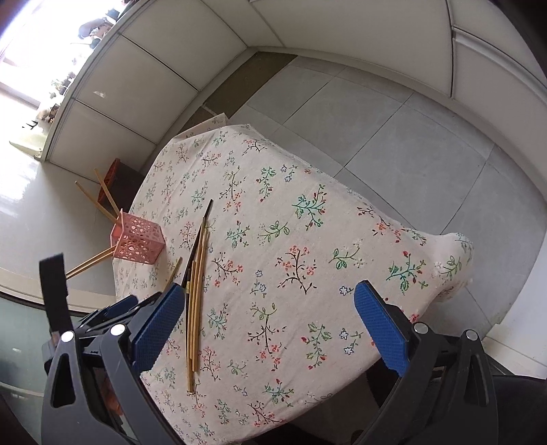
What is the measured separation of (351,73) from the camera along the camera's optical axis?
582 millimetres

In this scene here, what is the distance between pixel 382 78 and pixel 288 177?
2.008ft

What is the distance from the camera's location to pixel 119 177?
2.737ft

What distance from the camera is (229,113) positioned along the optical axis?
888mm

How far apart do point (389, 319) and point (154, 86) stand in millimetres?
1272

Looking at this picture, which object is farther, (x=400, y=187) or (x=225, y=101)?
(x=225, y=101)

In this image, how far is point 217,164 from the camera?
36.8cm

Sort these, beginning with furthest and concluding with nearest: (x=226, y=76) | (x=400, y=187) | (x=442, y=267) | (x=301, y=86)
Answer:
(x=226, y=76)
(x=301, y=86)
(x=400, y=187)
(x=442, y=267)

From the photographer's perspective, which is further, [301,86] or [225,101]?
[225,101]

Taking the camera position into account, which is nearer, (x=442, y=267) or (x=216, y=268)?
(x=442, y=267)

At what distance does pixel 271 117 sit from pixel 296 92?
0.145m

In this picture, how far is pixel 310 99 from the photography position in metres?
0.646

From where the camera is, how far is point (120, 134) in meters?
0.887

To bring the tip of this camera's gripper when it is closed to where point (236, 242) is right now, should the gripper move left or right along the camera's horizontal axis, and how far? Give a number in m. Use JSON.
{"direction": "left", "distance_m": 0.048}

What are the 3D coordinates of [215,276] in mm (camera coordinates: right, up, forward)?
(-80, -73, 298)

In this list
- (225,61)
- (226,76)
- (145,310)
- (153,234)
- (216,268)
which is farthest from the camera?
(226,76)

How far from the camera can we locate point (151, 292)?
1.278ft

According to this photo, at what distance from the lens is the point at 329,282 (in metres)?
0.211

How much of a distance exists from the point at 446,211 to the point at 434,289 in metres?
0.328

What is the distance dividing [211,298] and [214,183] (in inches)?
7.60

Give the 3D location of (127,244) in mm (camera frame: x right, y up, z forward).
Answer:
(-275, -34, 340)

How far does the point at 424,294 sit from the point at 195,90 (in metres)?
1.314

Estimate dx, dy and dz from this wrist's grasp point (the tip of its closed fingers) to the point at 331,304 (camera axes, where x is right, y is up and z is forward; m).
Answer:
(0.063, -0.045, 0.074)

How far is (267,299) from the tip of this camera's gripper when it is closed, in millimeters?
126

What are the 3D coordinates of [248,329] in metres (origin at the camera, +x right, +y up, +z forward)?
(-0.027, -0.131, 0.246)

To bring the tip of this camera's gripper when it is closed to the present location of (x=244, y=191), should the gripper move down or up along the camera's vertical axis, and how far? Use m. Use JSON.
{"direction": "up", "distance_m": 0.089}

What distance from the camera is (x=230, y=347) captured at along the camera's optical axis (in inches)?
9.93
